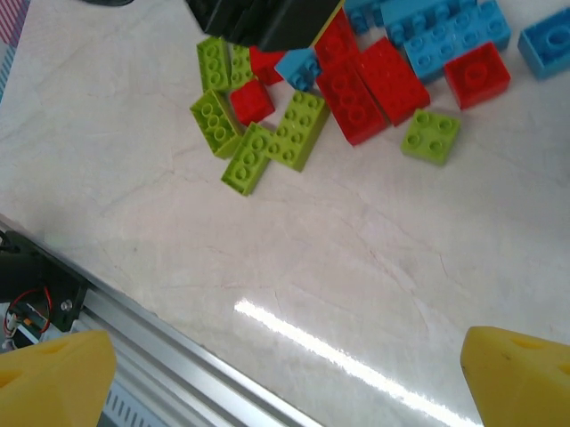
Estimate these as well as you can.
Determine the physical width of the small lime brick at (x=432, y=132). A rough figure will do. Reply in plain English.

I'd say 31 mm.

